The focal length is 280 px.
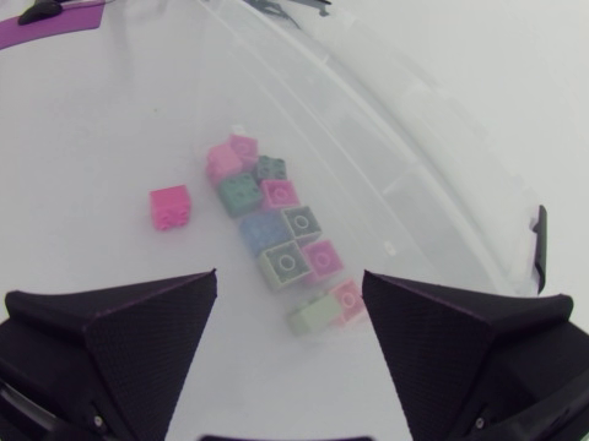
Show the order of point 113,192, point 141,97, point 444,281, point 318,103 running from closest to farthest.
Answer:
point 113,192, point 141,97, point 444,281, point 318,103

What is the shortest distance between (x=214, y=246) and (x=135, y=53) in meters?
0.37

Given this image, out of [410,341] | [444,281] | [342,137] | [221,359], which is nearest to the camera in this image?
[410,341]

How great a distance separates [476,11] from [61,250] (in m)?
0.69

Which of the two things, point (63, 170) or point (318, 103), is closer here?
point (63, 170)

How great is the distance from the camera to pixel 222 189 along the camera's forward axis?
261 millimetres

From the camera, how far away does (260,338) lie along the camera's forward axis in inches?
8.15

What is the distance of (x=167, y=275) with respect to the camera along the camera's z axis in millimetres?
204

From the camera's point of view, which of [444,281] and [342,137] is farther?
[342,137]

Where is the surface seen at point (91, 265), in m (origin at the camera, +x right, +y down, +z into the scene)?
(-0.161, 0.038, 0.178)

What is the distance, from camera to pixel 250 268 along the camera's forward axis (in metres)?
0.24

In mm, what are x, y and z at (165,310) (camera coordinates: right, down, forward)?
(-36, 26, 70)

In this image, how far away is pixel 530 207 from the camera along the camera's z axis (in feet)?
1.20

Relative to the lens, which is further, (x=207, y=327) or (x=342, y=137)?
(x=342, y=137)

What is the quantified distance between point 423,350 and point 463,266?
375 mm

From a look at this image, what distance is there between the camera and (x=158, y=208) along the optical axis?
0.20 m

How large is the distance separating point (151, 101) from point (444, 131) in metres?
0.51

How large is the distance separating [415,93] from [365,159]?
0.24 meters

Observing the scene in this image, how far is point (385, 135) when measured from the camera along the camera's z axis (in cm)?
48.1

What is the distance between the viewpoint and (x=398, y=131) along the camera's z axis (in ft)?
1.70

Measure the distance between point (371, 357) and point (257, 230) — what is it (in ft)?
0.52

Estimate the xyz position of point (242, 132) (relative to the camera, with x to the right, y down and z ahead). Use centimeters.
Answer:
(-6.4, -10.8, 32.9)

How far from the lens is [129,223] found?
21.1 cm
